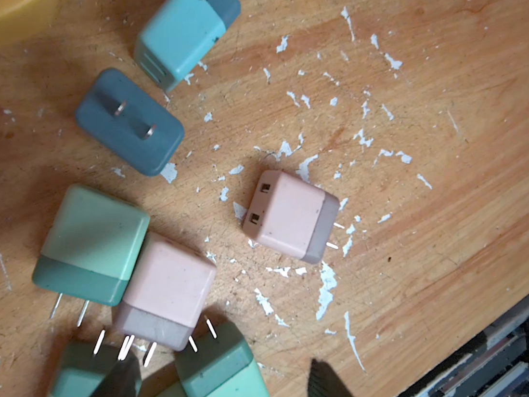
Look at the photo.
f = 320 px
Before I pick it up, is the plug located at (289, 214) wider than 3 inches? no
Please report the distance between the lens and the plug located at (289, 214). about 183 millimetres
